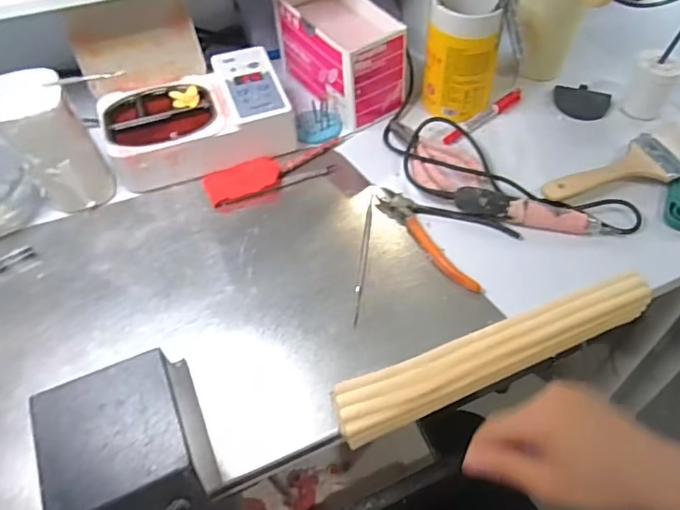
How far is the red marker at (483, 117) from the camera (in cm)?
64.8
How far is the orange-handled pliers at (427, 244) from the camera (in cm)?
53.8
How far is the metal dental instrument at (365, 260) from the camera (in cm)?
52.4
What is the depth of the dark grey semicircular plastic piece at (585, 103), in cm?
68.1
